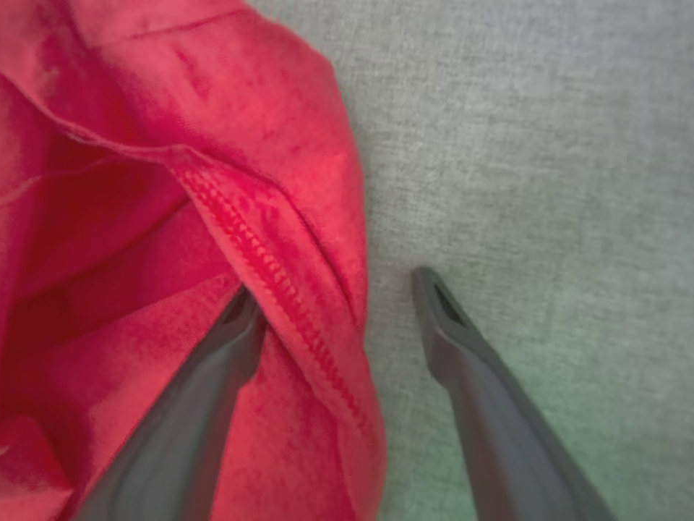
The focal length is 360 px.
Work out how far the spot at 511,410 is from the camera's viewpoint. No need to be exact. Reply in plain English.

The spot at 511,410 has a depth from the camera of 67 millimetres.

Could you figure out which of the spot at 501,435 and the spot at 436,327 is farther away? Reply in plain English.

Of the spot at 501,435 and the spot at 436,327, the camera is farther from the spot at 436,327.

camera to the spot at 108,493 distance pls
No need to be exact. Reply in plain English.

The distance from the camera to the spot at 108,493 comes out to 51 millimetres.

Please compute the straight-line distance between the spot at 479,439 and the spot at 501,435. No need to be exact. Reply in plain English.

A string stretched from the spot at 479,439 to the spot at 501,435 would measure 5 millimetres.

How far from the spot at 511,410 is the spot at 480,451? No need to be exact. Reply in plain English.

The segment joining the spot at 480,451 and the spot at 511,410 has a length of 10 millimetres.

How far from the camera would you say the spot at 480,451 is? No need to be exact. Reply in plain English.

The spot at 480,451 appears at a camera distance of 67 millimetres.

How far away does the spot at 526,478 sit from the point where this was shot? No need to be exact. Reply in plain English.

The camera sees the spot at 526,478 at a depth of 57 millimetres.

